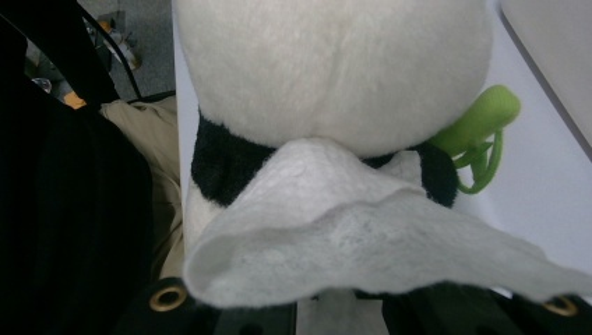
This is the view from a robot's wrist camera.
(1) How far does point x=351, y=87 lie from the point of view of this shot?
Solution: 7.2 centimetres.
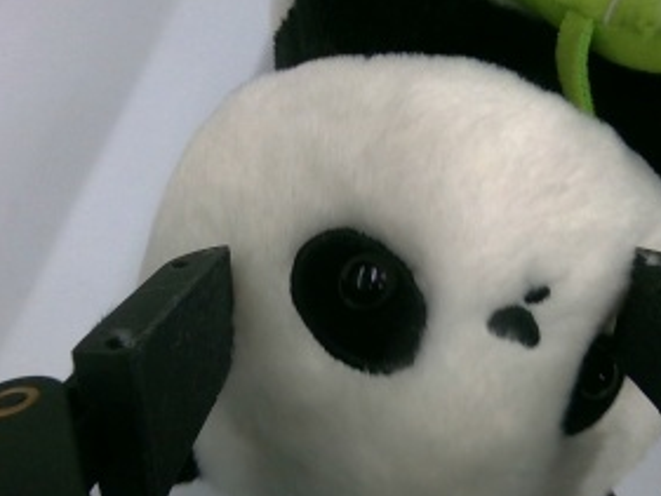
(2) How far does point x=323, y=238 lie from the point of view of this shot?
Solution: 8.2 centimetres.
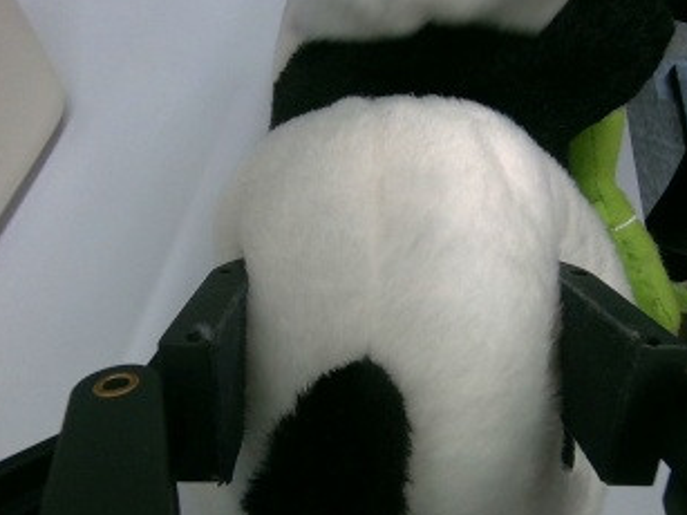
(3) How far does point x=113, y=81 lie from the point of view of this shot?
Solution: 29.4 centimetres.
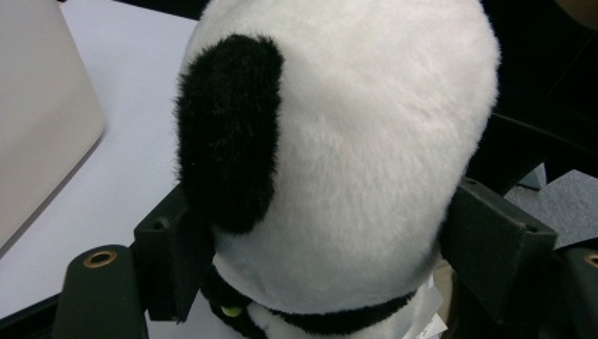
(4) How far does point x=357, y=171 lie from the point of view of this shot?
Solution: 7.8 centimetres.
